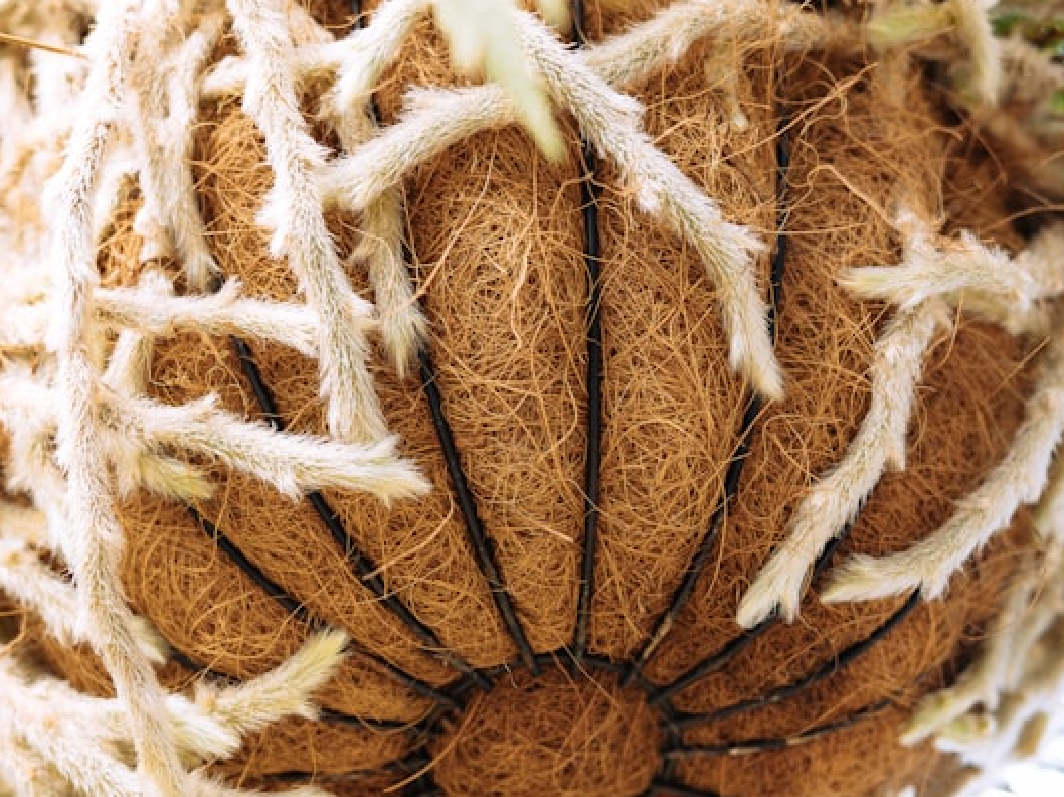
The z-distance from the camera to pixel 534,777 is 22.6 inches.
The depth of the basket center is 22.4 inches.
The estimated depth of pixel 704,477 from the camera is 21.3 inches.
